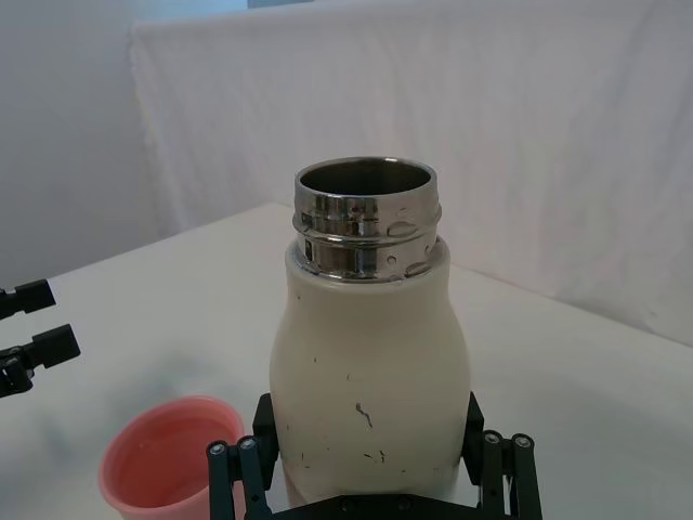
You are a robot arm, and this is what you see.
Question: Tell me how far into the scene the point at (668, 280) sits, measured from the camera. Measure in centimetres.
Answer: 37.2 centimetres

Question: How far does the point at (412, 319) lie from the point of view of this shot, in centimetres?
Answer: 11.8 centimetres

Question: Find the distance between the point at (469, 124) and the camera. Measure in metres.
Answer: 0.442 metres

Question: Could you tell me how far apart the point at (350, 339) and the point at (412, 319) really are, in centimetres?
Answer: 1.8 centimetres

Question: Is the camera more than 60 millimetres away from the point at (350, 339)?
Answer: yes

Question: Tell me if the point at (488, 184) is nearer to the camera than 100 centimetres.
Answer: yes

